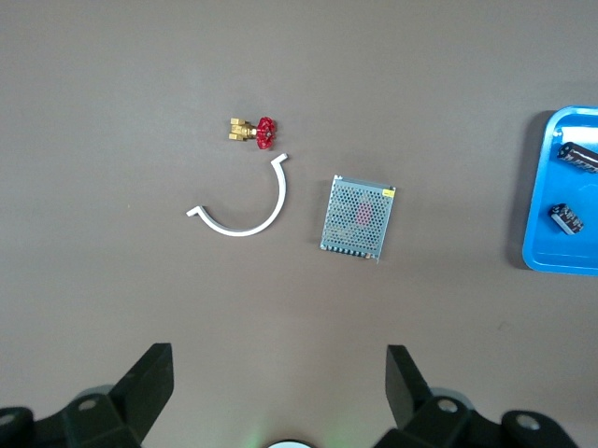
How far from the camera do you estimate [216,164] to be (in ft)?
2.06

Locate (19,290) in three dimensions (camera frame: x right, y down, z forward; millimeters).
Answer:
(-547, 122, 695)

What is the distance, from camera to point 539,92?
574 mm

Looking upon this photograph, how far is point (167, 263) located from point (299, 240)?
24.8cm

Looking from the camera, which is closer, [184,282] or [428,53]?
[428,53]

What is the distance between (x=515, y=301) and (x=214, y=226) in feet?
1.79

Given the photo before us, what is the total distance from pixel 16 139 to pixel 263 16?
0.49 m

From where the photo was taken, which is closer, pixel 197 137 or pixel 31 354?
pixel 197 137

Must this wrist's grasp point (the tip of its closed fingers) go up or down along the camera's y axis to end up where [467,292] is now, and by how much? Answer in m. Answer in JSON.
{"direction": "down", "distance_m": 0.053}

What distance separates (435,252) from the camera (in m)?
0.63

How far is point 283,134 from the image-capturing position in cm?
61.0

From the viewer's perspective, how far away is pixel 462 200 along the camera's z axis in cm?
61.2

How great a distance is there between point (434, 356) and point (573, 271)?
0.27m

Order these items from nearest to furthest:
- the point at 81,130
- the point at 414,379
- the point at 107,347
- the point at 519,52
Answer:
the point at 414,379
the point at 519,52
the point at 81,130
the point at 107,347

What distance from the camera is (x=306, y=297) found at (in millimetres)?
661

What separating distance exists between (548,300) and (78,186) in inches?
33.94

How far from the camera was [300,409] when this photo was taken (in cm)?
70.4

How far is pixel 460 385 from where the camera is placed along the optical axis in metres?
0.67

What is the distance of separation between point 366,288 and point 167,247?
1.210 feet

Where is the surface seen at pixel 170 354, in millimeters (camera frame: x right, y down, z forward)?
(-56, 54, 154)

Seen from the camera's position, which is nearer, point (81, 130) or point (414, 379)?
point (414, 379)

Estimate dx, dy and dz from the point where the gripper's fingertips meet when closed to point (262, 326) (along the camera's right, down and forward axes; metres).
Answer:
(-0.064, 0.122, 0.512)

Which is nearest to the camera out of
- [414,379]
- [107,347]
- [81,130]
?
[414,379]

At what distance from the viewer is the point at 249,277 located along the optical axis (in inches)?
26.00

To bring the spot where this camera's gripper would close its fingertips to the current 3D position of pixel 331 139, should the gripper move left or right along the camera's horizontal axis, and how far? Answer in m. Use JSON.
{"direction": "right", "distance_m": 0.059}

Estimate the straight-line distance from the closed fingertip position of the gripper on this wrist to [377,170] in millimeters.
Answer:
494

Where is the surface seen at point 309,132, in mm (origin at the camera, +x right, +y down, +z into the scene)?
(13, -161, 607)
